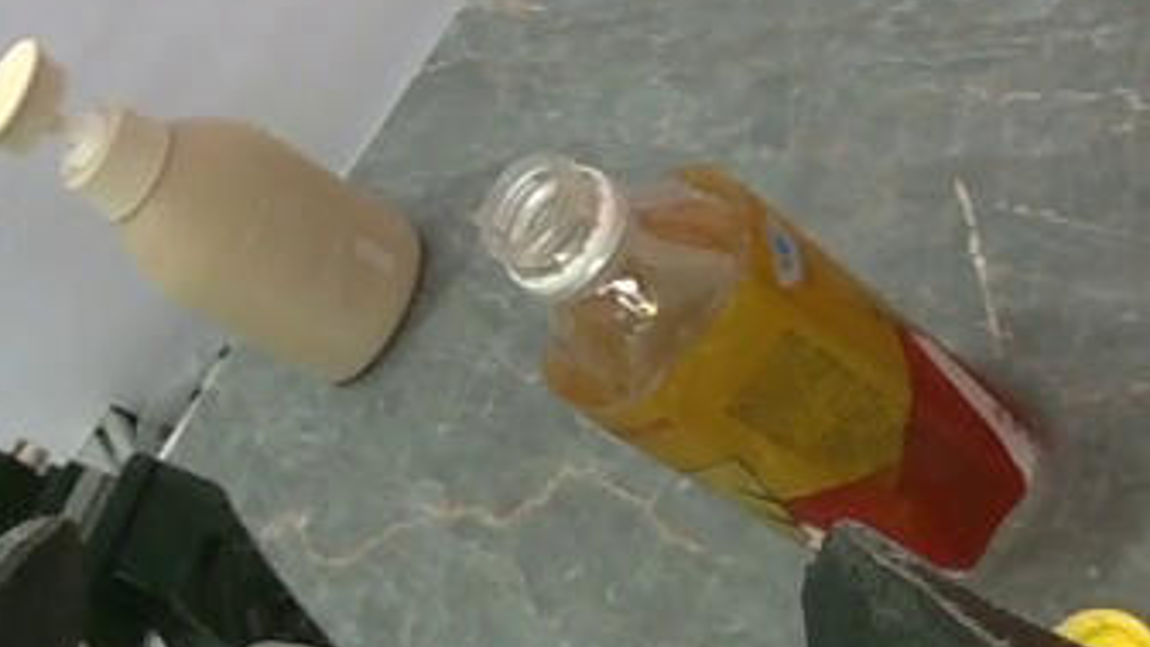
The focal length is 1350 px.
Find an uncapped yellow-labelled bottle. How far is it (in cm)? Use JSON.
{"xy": [775, 357], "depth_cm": 31.2}
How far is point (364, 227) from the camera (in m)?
0.62
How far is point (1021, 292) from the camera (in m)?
0.41
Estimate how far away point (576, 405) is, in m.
0.33
